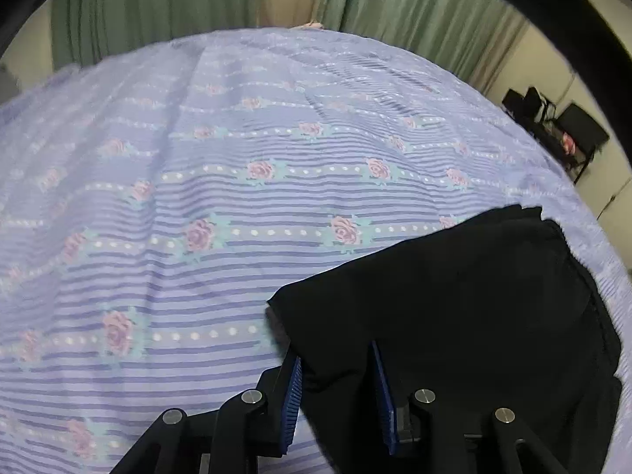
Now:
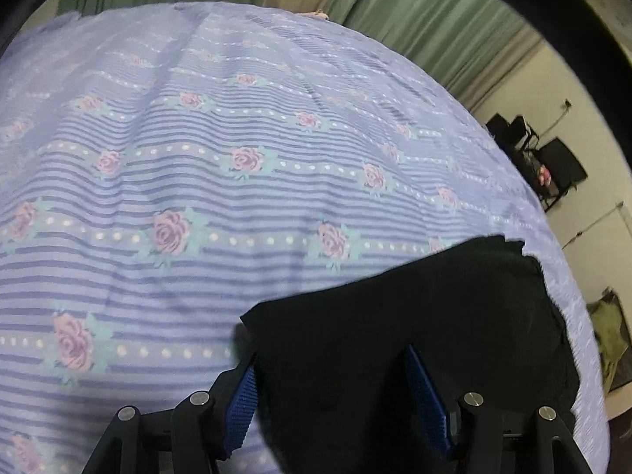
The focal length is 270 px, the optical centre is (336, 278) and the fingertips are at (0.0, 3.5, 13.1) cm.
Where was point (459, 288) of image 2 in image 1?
[466, 257]
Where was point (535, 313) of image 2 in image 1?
[558, 278]
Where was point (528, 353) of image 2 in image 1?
[551, 316]
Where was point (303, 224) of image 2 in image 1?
[315, 219]
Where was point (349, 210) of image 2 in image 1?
[357, 202]
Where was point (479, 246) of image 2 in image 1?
[491, 217]
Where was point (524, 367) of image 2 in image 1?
[547, 332]
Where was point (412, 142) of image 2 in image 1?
[416, 132]
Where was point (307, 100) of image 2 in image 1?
[310, 111]
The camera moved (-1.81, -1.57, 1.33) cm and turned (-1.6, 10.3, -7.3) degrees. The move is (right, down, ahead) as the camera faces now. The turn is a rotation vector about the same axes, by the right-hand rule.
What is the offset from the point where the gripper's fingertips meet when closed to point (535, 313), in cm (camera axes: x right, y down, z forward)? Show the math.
Match in image 1: (558, 278)
Lens distortion: too large to triangulate
Estimated depth ≈ 16.5 cm
Right of the camera ≈ 15.3 cm
Down from the camera ≈ 2.7 cm
Offset = (right, down, depth) - fingertips = (15.3, 2.7, 16.5) - (0.0, 3.5, 13.1) = (15.3, -0.8, 3.4) cm
Between the fingers? no
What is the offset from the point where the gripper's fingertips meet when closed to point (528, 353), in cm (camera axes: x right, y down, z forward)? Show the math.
Match in image 1: (551, 316)
Lens distortion: too large to triangulate
Estimated depth ≈ 14.9 cm
Right of the camera ≈ 13.5 cm
Down from the camera ≈ 5.2 cm
Offset = (right, down, depth) - fingertips = (13.5, 5.2, 14.9) - (0.0, 3.5, 13.1) = (13.5, 1.7, 1.8) cm
Between the fingers? no
